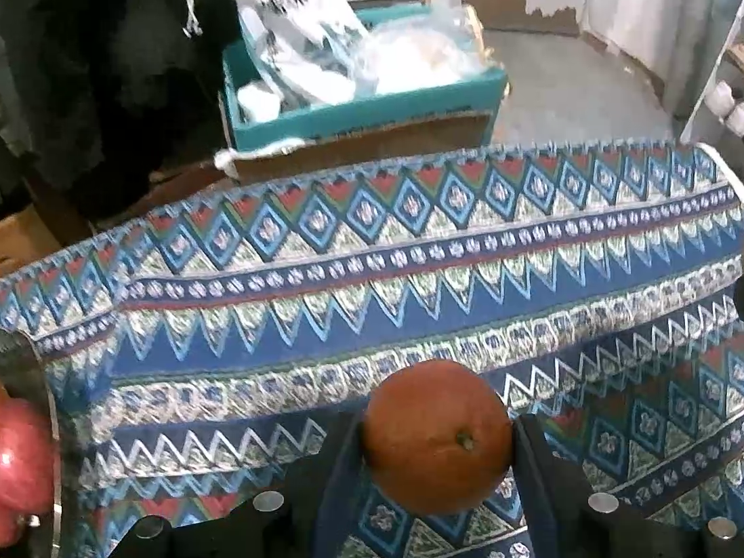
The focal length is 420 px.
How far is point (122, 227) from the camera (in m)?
0.274
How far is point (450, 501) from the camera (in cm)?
10.4
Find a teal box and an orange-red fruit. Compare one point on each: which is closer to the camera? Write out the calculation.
Teal box: at (475, 94), depth ≈ 47.6 cm
Orange-red fruit: at (437, 428), depth ≈ 10.3 cm
Depths: 10.3 < 47.6
Answer: orange-red fruit
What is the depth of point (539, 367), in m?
0.268
